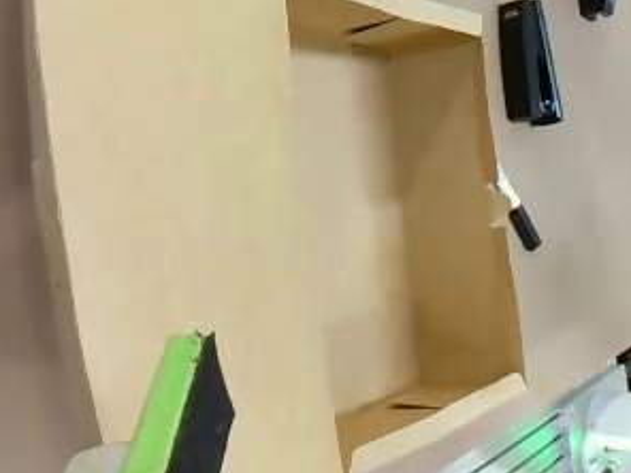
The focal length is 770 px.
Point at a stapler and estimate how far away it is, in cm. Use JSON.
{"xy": [523, 37], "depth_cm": 71.1}
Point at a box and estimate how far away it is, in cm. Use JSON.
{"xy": [267, 167], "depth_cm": 30.0}
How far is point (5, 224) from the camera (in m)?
0.303
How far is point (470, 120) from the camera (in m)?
0.503
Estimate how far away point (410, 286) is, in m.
0.531
